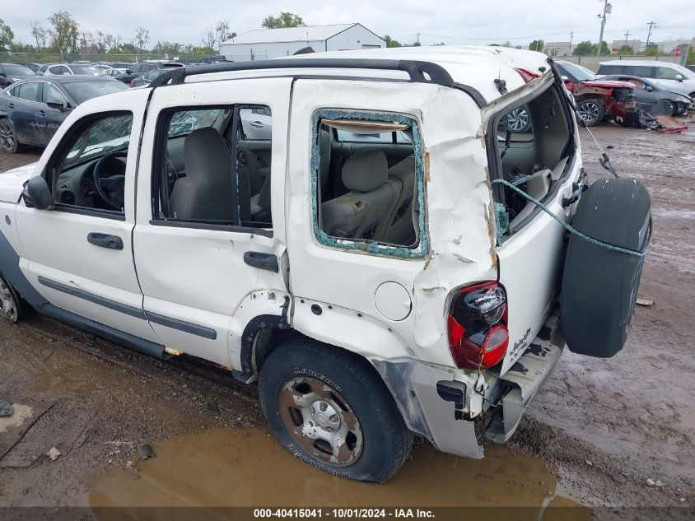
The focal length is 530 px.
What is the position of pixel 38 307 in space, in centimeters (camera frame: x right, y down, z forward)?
(-227, 35, 390)

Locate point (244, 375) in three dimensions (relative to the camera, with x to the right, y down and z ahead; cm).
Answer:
(-56, 62, 285)

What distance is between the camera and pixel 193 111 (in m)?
2.75

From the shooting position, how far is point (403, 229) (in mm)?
2703

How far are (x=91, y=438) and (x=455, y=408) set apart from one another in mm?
2172

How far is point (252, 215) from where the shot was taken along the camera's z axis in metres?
2.69

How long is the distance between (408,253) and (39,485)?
230 centimetres

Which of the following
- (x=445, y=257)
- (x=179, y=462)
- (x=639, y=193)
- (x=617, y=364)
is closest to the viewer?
(x=445, y=257)

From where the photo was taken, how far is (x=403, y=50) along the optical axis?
2910mm

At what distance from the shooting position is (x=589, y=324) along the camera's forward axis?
95.0 inches

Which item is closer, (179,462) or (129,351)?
(179,462)

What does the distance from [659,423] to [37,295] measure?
416 cm

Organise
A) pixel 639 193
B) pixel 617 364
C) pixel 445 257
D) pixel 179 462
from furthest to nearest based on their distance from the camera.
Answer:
pixel 617 364 → pixel 179 462 → pixel 639 193 → pixel 445 257

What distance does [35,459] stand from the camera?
293 centimetres

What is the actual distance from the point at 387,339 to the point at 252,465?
1231mm

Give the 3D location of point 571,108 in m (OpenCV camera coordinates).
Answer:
(1.39, -0.95, 3.31)

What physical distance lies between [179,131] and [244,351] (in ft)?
5.34

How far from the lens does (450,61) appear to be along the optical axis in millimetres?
2328

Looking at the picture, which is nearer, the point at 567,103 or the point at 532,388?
the point at 532,388

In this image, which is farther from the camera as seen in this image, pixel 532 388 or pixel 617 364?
pixel 617 364

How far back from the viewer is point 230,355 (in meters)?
2.80

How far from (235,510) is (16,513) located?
1065 millimetres

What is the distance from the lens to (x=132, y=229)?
9.45 feet
